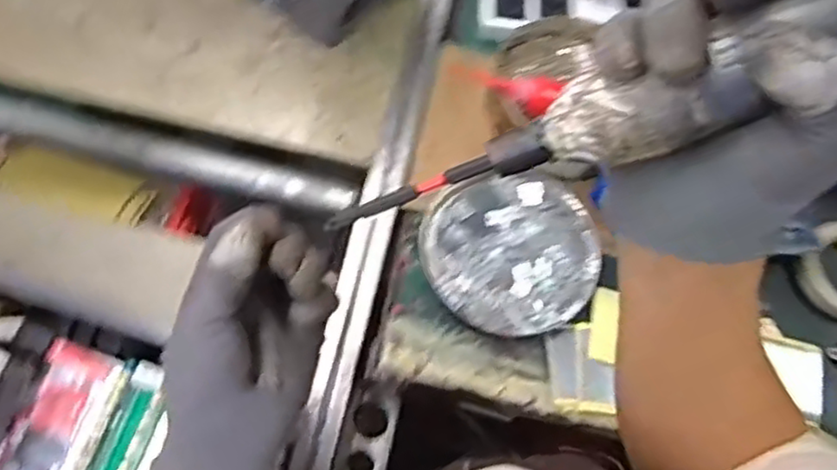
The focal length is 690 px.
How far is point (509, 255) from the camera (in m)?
0.74
